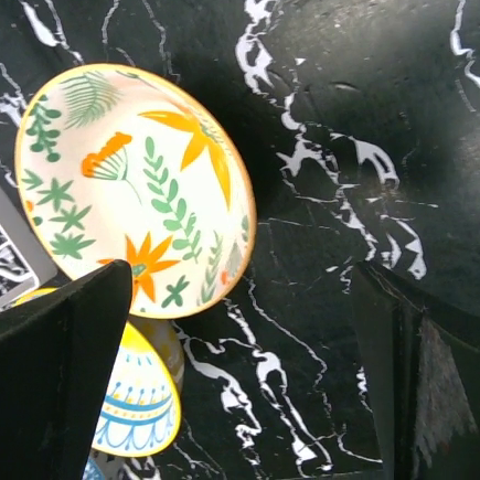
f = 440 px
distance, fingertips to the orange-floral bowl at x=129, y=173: 5 inches.
